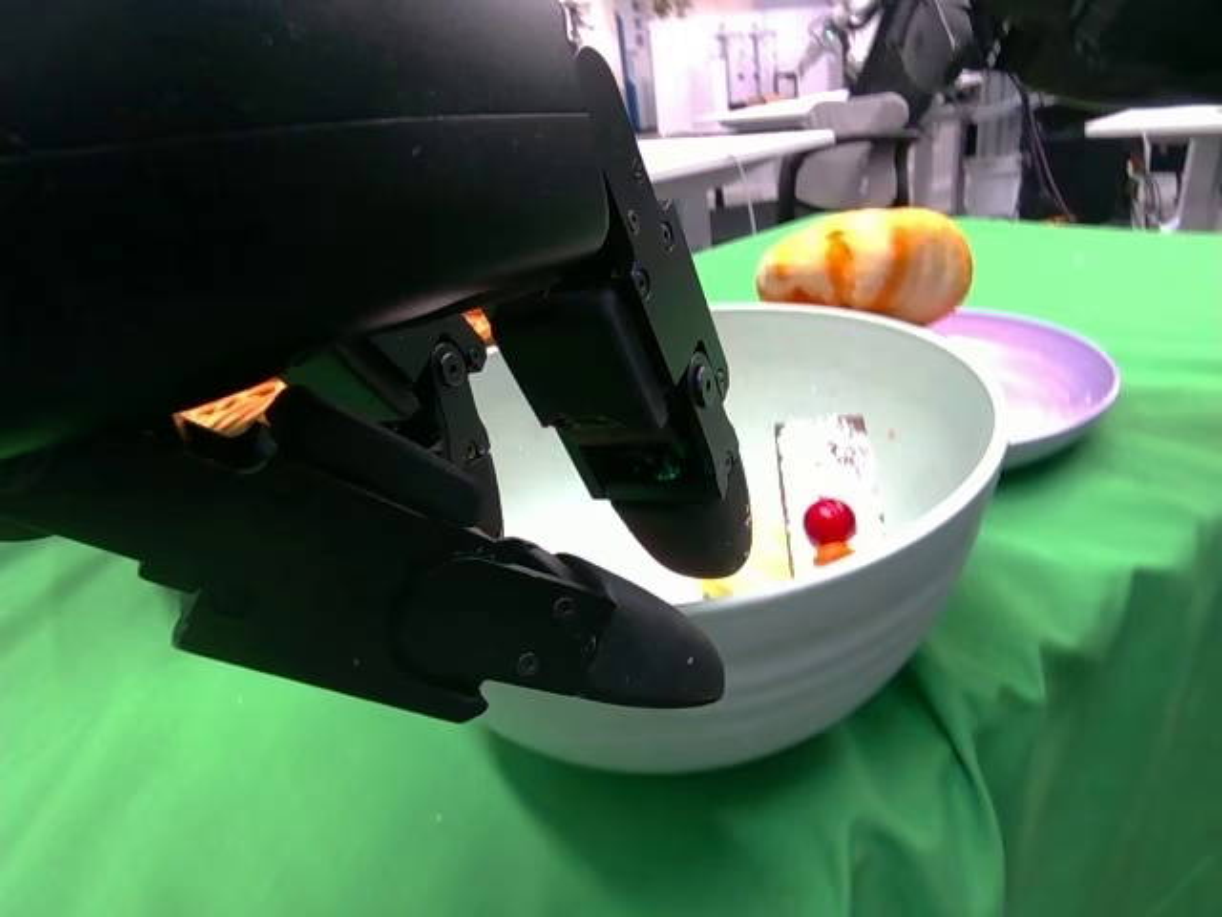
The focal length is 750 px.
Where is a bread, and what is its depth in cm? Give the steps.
Pixel: (863, 260)
Opposite edges: (758, 266), (972, 266)
Apparent size = 972 - 758 = 214 px
Real size ~ 10.7 cm
Depth = focal length * real size / apparent size = 750 * 10.7 / 214 = 37.5 cm
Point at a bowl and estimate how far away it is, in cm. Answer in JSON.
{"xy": [898, 554], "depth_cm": 15.3}
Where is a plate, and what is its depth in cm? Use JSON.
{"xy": [1054, 373], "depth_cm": 40.4}
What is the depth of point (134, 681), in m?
0.30
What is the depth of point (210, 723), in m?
0.28
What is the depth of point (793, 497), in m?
0.21
